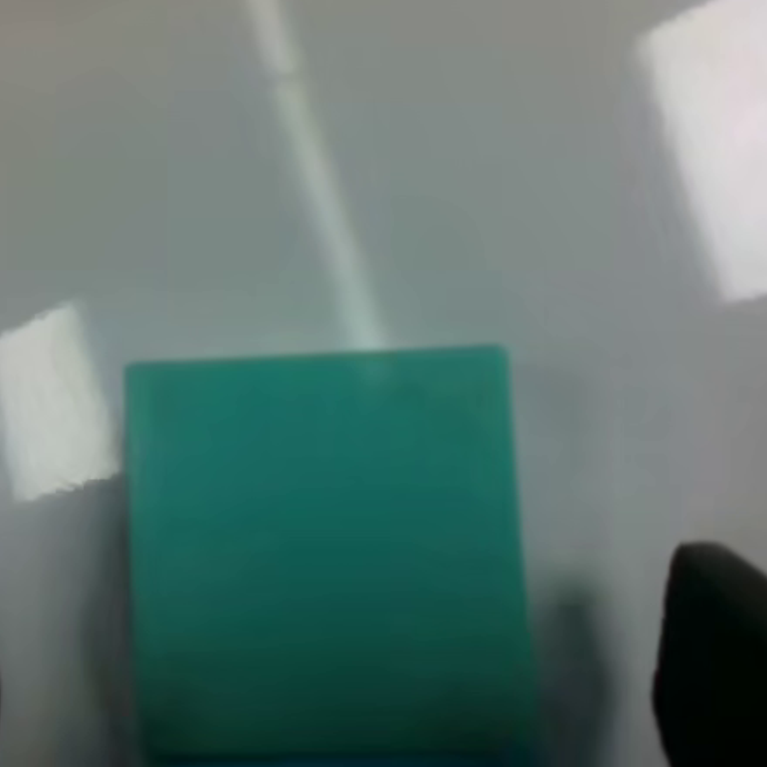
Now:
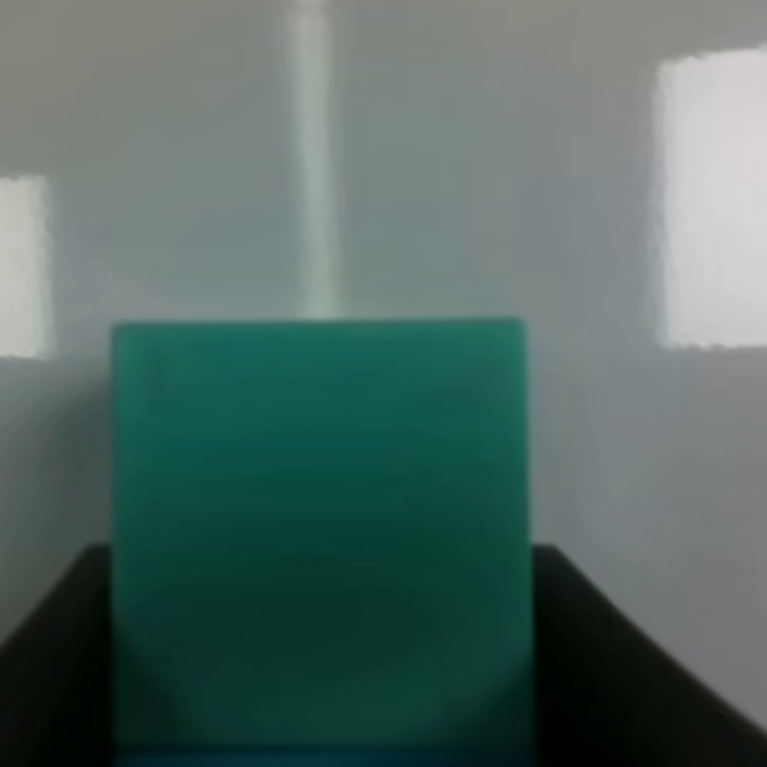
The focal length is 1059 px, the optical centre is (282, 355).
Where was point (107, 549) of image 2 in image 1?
on the gripper
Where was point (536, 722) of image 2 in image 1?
on the gripper
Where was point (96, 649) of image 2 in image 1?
on the gripper
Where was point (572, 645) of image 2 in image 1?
on the gripper
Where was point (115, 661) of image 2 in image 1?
on the gripper
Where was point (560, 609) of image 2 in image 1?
on the gripper
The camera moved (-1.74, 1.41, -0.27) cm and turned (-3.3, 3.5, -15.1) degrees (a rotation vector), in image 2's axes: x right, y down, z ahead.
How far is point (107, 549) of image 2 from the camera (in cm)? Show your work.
In image 1: it moves with the camera, so can't triangulate
Depth ≈ 11.6 cm
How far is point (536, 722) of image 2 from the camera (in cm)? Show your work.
In image 1: it moves with the camera, so can't triangulate
Depth ≈ 11.1 cm
